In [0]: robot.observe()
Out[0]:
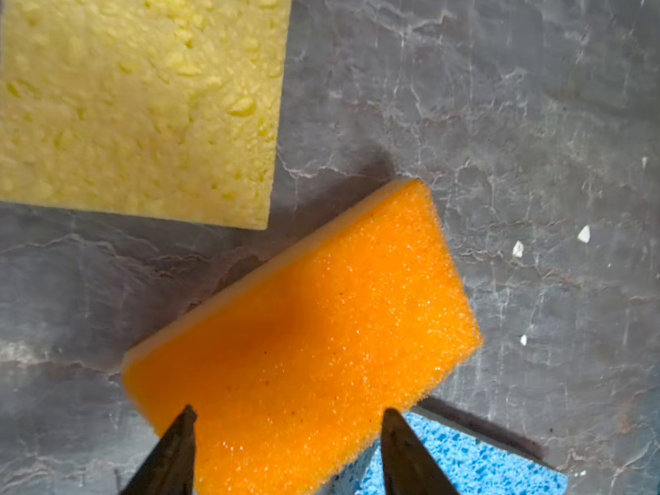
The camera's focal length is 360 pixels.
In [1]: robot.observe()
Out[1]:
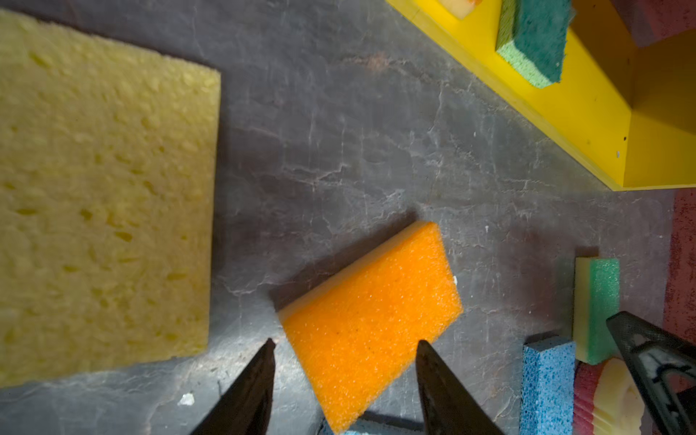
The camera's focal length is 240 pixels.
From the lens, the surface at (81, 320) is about 0.092 m away.
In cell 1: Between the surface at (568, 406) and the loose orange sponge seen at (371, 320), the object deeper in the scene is the surface at (568, 406).
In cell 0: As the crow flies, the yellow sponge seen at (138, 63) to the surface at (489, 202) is 0.155 m.
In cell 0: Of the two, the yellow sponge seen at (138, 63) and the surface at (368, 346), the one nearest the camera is the yellow sponge seen at (138, 63).
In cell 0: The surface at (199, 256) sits 0.122 m from the camera.
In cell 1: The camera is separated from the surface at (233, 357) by 0.130 m.
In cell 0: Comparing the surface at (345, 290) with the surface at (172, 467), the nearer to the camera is the surface at (172, 467).
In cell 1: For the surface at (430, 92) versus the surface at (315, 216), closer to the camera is the surface at (315, 216).
